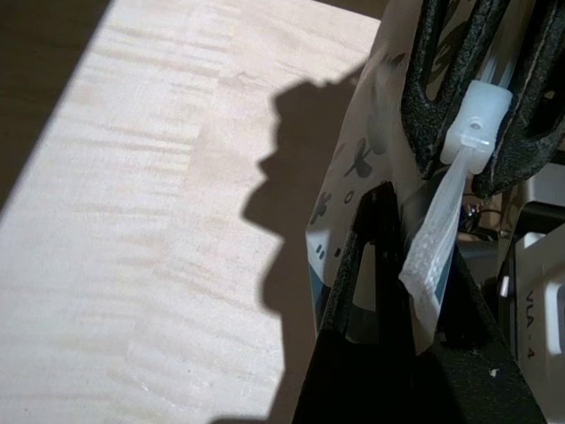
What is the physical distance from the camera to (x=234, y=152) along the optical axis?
0.287 m

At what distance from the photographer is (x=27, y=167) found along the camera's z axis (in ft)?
0.887

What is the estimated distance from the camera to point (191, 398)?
0.231 metres

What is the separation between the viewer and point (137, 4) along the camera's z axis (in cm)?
32.4

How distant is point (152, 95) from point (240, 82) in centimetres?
5.3

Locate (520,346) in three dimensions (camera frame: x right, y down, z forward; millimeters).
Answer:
(220, 126, 412)

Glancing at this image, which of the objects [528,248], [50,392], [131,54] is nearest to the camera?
[50,392]

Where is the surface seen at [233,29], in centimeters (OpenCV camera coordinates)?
(-3.1, -12.1, 32.4)

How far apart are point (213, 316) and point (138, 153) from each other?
0.102 meters

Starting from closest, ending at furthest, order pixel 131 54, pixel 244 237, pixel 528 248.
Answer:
pixel 244 237, pixel 131 54, pixel 528 248

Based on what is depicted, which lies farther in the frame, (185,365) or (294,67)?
(294,67)

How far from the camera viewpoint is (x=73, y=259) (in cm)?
25.2

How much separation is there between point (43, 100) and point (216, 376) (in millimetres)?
182

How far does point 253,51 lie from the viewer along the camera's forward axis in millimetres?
319

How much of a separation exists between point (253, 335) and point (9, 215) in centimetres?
13.6

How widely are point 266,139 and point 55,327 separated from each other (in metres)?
0.147

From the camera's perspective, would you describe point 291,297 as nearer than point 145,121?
Yes

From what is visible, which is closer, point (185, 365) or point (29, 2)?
point (185, 365)

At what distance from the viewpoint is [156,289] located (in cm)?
25.0

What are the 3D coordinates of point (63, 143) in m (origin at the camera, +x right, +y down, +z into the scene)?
(-0.117, -0.037, 0.278)

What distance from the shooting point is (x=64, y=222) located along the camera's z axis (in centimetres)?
26.0

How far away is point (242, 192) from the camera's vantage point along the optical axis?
0.277 metres

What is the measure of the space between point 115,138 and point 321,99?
125 millimetres
